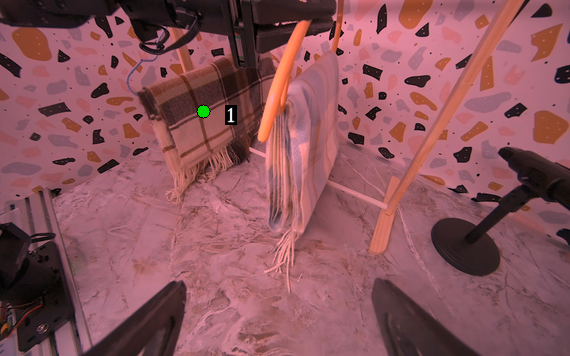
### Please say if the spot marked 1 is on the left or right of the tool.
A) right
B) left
B

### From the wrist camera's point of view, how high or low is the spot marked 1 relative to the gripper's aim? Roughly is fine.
up 1 cm

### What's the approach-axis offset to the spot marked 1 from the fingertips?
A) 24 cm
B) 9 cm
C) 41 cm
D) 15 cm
C

